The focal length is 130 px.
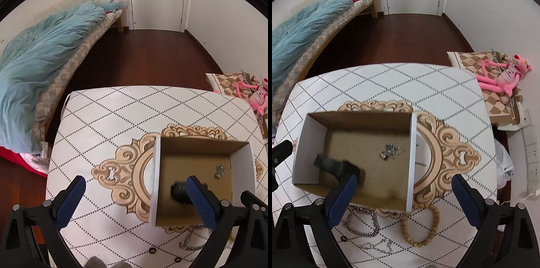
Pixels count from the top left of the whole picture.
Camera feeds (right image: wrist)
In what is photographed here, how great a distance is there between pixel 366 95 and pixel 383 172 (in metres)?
0.161

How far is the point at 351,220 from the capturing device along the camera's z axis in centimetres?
17.3

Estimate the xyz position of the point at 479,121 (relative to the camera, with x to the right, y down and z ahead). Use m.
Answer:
(0.153, -0.028, 0.232)

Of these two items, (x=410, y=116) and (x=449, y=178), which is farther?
(x=449, y=178)

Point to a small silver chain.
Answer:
(390, 152)

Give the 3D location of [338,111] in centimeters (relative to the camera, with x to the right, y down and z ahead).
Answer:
(-9.6, -3.3, 16.3)

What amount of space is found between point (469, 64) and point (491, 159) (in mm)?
618

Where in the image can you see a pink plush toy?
[505,72]

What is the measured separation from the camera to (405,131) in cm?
21.5

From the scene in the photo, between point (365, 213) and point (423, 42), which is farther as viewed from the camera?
point (423, 42)

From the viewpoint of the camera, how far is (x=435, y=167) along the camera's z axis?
0.204 metres

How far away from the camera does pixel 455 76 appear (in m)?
0.271

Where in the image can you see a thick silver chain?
[363,223]

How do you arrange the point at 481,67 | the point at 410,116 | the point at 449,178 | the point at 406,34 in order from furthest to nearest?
the point at 406,34 → the point at 481,67 → the point at 449,178 → the point at 410,116

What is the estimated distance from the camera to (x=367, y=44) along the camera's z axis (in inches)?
40.15

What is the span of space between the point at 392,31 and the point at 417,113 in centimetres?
146.0

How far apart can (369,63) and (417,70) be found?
83.7 centimetres

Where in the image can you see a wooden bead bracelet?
(421, 224)

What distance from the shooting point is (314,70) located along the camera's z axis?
36.47 inches

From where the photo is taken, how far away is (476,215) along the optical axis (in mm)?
60

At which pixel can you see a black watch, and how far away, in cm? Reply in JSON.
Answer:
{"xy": [336, 165], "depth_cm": 17.7}

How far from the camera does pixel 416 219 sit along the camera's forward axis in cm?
17.5

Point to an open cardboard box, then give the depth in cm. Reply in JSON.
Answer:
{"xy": [412, 148], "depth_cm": 14.2}
